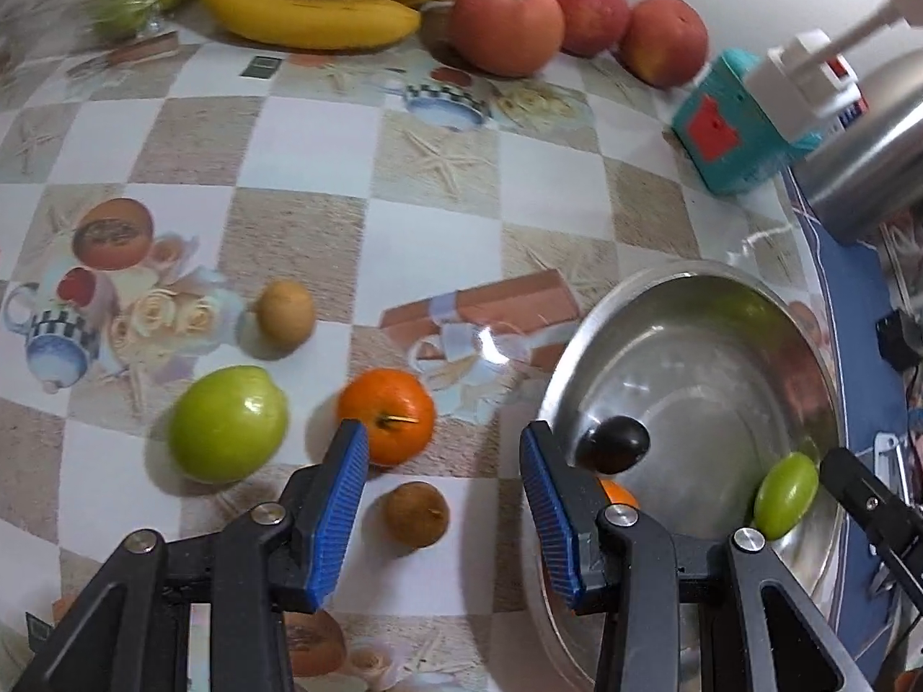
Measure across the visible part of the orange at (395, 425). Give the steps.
Real size ~ 3.6 cm
Endpoints: (358, 374), (417, 455)
Size in the image = sqrt((417 - 358)**2 + (455 - 374)**2) = 100 px
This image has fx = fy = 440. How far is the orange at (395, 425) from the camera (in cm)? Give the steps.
Depth = focal length * real size / size in the image = 440 * 3.6 / 100 = 15.8 cm
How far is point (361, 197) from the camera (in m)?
0.21
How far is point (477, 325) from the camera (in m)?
0.20
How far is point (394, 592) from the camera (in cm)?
15.5
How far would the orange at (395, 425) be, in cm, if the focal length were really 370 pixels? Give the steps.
Depth = focal length * real size / size in the image = 370 * 3.6 / 100 = 13.3 cm
